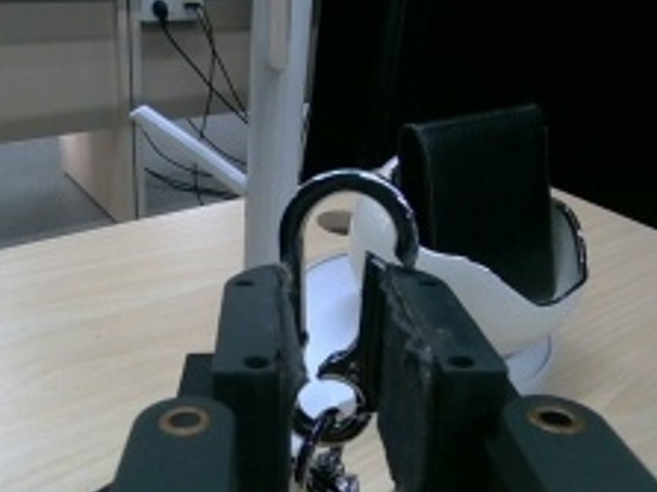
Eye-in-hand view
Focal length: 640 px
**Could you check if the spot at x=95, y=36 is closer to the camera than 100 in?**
yes

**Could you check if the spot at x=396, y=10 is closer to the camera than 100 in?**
yes

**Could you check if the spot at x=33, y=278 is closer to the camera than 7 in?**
no

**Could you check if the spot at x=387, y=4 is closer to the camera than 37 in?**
no

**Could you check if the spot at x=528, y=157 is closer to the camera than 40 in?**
yes

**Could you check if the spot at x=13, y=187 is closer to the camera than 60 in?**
no

